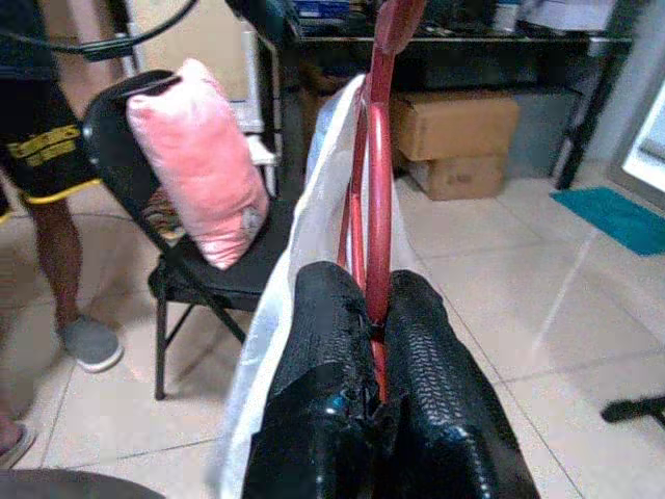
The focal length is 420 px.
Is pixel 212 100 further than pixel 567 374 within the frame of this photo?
No

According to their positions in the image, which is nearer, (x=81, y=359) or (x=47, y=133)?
(x=47, y=133)

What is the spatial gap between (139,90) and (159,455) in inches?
29.49

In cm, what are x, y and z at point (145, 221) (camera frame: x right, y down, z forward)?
(-33.3, -4.0, 74.2)

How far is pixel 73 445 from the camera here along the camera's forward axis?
0.92 m

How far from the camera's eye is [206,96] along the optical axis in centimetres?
81.1

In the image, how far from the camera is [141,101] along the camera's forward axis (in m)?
0.72

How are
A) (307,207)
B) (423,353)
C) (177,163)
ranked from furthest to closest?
(177,163) > (307,207) > (423,353)

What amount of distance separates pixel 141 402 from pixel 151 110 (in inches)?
27.30

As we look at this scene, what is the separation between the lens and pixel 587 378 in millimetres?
1078

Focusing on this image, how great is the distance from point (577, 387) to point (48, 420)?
4.217 ft

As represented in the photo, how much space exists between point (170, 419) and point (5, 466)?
32.3cm

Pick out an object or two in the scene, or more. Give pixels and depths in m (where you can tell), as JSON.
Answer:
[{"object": "pink cushion", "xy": [202, 177], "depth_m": 0.777}, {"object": "hanger", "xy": [376, 188]}]

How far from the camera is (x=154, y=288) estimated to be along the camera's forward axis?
2.851 feet

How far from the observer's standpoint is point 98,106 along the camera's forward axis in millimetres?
707

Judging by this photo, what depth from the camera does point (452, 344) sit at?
70 millimetres

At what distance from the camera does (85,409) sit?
98.9 centimetres

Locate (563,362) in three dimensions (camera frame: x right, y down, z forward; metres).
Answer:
(0.619, 0.317, 1.118)
